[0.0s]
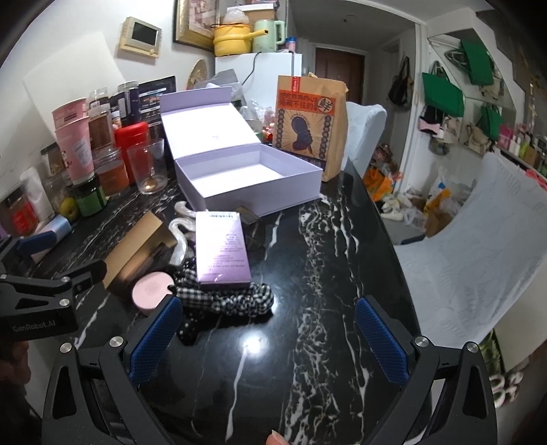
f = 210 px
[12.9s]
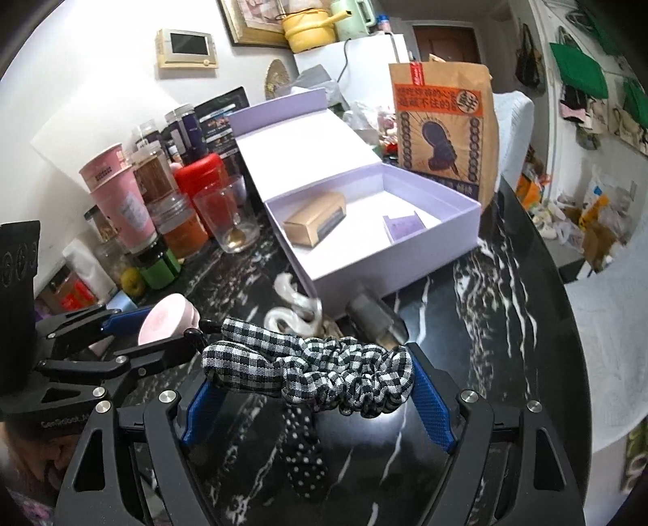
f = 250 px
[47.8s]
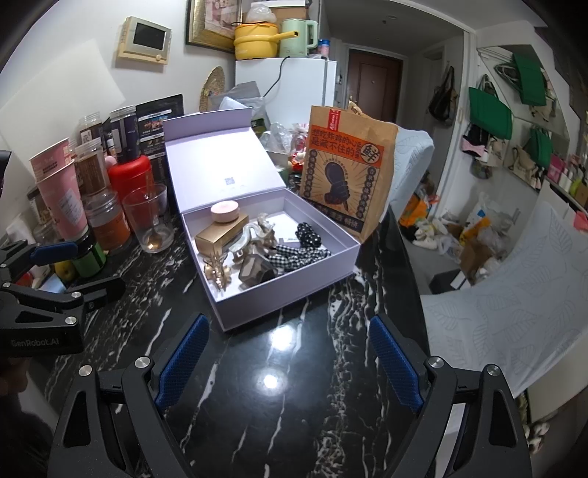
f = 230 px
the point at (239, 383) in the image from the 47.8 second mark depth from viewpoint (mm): 216
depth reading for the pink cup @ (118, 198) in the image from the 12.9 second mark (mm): 269
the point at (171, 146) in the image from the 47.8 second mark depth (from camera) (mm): 425
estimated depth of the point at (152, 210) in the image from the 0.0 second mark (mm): 354
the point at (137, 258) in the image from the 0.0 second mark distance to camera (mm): 192
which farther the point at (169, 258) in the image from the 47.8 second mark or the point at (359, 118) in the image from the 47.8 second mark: point at (169, 258) in the image from the 47.8 second mark
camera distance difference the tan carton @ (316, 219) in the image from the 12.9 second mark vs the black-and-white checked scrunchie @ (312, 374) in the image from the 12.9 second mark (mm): 240
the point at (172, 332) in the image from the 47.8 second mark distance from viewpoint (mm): 256
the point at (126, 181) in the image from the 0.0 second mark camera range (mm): 407
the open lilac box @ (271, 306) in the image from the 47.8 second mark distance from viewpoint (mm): 288
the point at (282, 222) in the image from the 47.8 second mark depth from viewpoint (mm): 458
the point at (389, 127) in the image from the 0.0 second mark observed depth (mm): 2085
